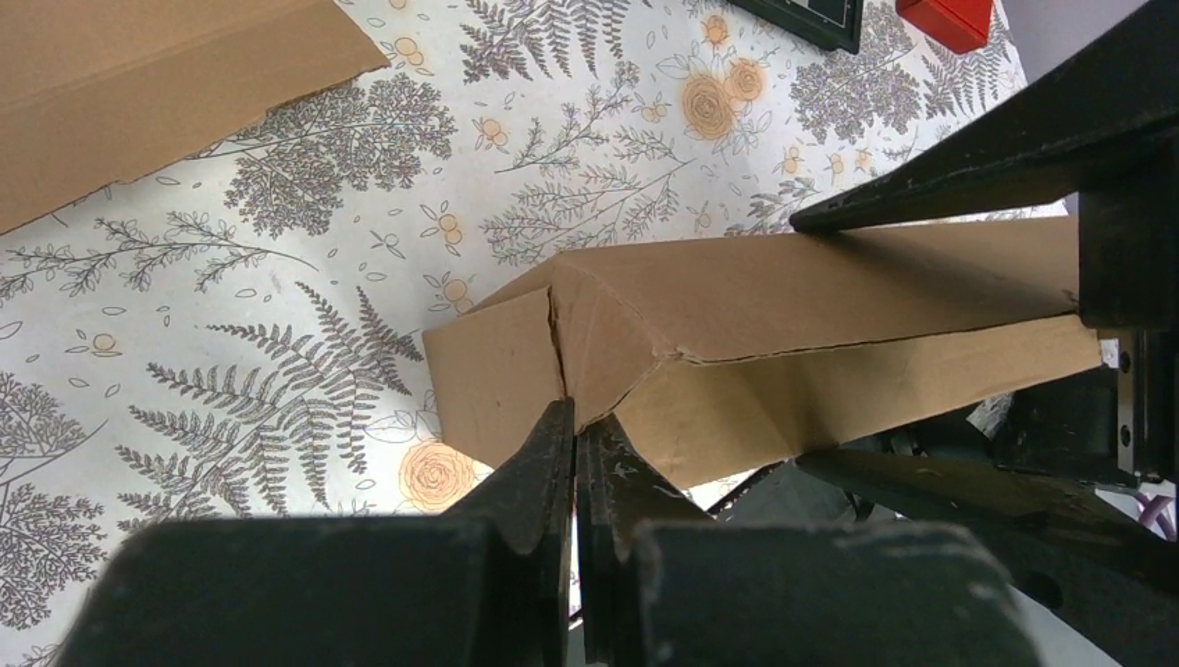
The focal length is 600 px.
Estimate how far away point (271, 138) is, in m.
0.288
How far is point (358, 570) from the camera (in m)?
0.032
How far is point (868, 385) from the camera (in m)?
0.203
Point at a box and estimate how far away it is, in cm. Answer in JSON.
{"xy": [759, 346], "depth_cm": 12.2}
